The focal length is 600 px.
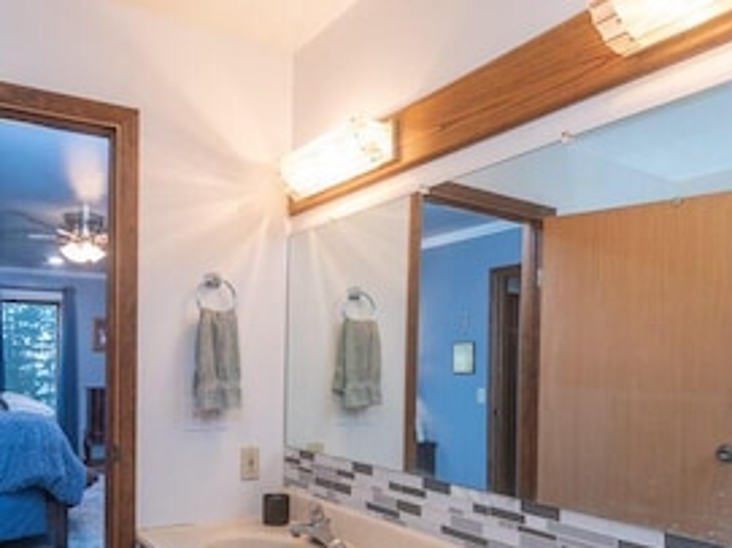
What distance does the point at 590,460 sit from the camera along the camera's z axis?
1239 mm

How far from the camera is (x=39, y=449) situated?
3595mm

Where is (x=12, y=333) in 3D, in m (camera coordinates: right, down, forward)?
(-4.10, 0.68, 6.28)

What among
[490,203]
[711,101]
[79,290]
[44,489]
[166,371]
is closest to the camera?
[711,101]

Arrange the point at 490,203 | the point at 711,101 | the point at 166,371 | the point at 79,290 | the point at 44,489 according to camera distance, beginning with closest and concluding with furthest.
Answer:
the point at 711,101 → the point at 490,203 → the point at 166,371 → the point at 44,489 → the point at 79,290

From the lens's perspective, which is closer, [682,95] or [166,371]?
[682,95]

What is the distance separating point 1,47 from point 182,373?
1.08 m

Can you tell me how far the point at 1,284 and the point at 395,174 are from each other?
615cm

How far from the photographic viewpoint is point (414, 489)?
1558mm

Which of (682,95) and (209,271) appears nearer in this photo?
(682,95)

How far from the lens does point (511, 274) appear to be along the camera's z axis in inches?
57.8

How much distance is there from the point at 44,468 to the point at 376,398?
9.73 ft

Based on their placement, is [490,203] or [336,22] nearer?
[490,203]

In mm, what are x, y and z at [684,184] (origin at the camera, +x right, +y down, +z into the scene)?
(530, -137, 1210)

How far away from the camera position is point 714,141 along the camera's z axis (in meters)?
1.18

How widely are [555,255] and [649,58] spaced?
38 centimetres

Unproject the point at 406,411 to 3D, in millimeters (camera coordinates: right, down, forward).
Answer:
(90, 391, 1665)

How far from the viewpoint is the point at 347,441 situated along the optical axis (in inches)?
71.4

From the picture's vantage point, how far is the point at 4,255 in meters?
5.65

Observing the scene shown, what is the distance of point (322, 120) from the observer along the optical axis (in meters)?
2.07

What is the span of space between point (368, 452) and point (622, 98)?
1.05m

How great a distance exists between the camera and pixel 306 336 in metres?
2.02

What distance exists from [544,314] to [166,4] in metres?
1.46
